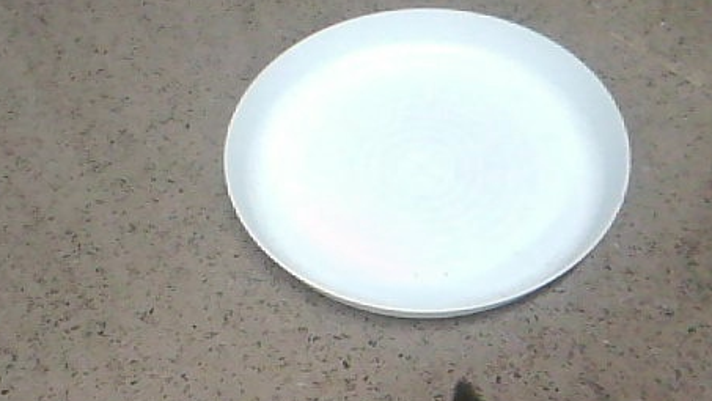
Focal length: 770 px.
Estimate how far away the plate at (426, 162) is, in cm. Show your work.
Actual size ~ 18.2 cm
Edges: (225, 162), (629, 162)
Size in the image = 629 - 225 = 404 px
Distance from the camera = focal length * actual size / size in the image = 770 * 18.2 / 404 = 34.7 cm
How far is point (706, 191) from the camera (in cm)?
35.2
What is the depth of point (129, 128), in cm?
40.1
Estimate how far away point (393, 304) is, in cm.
31.8
